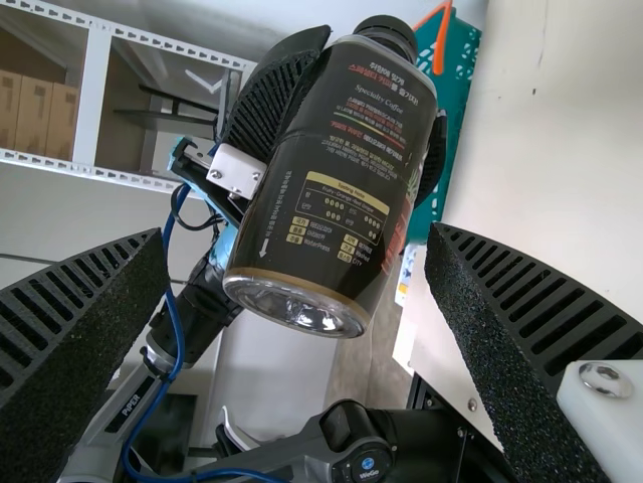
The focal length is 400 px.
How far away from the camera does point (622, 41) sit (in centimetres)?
34.6

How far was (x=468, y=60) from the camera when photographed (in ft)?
1.85

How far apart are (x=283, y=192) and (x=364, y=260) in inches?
1.42

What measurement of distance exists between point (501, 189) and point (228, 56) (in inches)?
34.39

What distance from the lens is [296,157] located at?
14.0 centimetres

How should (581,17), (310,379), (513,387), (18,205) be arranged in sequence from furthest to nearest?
(310,379), (18,205), (581,17), (513,387)

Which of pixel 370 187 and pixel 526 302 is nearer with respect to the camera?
pixel 526 302

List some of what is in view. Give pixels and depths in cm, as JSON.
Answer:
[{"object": "bottle", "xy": [337, 171], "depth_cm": 13.6}]

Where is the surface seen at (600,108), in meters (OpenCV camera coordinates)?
(0.254, -0.122, 0.357)

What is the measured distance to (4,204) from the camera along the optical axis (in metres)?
2.30

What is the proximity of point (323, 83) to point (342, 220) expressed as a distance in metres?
0.06

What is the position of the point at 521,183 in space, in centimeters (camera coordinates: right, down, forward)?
(22.2, -6.4, 43.7)

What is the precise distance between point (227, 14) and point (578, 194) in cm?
100.1

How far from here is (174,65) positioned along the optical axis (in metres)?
1.19

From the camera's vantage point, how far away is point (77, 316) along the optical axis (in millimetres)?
77

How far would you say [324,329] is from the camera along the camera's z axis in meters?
0.15

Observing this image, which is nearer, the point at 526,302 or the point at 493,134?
the point at 526,302

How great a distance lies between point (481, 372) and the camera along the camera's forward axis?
8.7 centimetres
